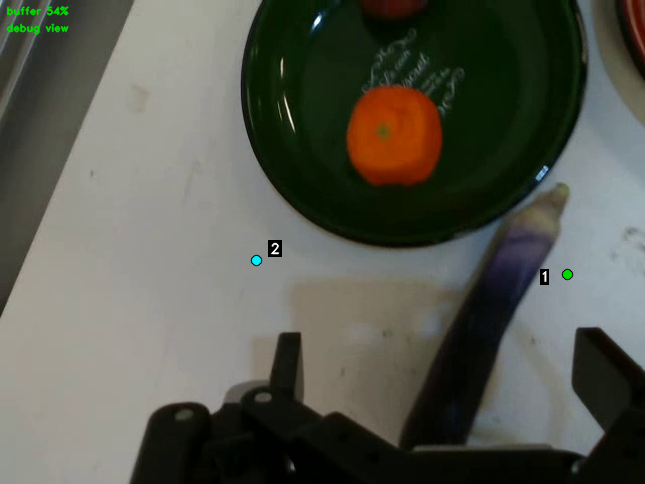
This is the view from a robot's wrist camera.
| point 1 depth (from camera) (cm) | 39.6 |
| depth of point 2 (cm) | 45.3 |
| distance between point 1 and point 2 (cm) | 21.5 |
